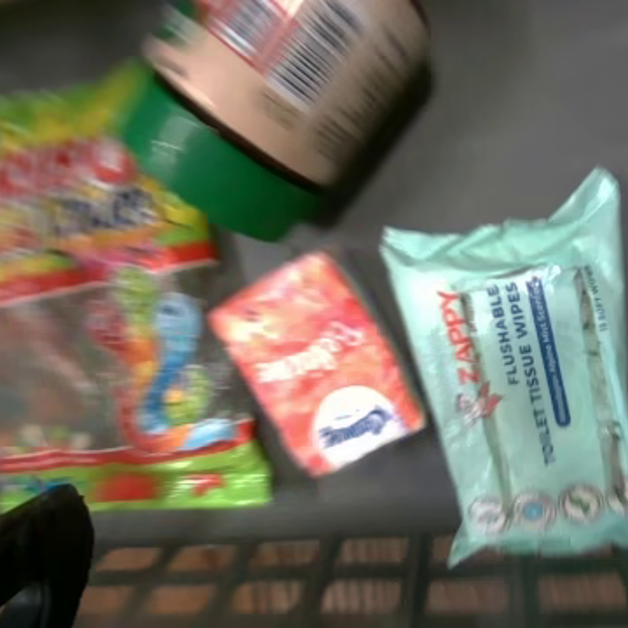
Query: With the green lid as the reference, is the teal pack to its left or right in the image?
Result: Right.
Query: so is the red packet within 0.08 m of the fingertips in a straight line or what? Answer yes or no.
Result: No.
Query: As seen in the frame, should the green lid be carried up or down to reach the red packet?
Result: Down.
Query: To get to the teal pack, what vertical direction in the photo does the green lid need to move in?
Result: Down.
